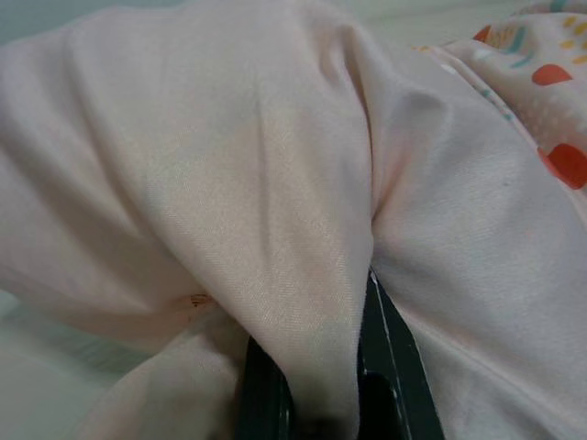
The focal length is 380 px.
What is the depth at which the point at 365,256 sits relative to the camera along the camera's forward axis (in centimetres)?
7.6

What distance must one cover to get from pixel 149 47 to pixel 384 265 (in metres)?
0.089

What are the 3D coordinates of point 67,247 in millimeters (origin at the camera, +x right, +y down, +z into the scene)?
(-69, 8, 112)

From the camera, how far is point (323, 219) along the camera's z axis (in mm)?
71

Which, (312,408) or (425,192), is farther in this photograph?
(425,192)

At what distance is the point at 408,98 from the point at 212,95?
50mm

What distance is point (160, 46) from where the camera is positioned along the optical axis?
0.351 feet

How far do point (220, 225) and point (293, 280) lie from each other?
0.018 meters

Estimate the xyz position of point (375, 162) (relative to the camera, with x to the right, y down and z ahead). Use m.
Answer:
(0.020, -0.014, 0.095)

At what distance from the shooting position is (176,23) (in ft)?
0.371

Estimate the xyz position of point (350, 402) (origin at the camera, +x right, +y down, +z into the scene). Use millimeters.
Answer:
(9, 32, 64)

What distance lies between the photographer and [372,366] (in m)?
0.063

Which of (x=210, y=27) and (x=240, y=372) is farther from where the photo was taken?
(x=210, y=27)

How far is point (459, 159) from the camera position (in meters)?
0.095

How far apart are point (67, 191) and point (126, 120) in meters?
0.026

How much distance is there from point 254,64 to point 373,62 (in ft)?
0.102

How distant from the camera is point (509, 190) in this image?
9.4cm

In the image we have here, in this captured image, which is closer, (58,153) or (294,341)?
(294,341)

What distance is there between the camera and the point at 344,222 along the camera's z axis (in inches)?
2.90

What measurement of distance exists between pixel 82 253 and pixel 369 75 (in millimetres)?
97

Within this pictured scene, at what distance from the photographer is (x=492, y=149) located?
98 mm
